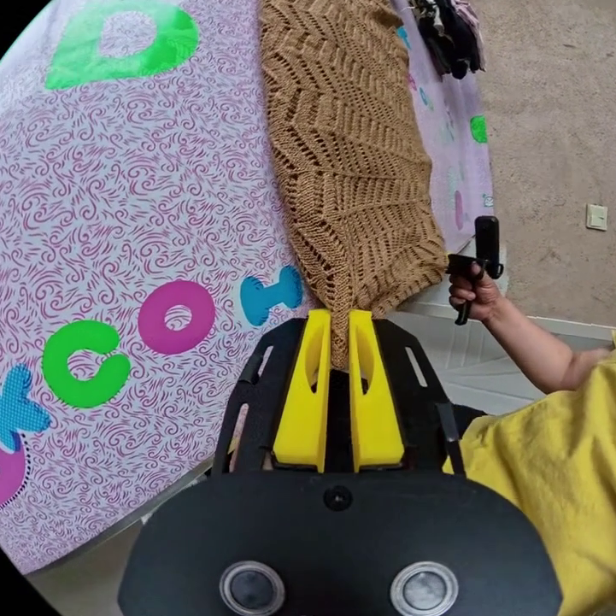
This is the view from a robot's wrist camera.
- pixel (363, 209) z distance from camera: 221 mm
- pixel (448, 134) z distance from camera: 546 mm
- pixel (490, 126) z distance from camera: 682 mm
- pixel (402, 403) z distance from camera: 72 mm
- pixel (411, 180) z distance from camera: 294 mm
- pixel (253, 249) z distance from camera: 166 mm
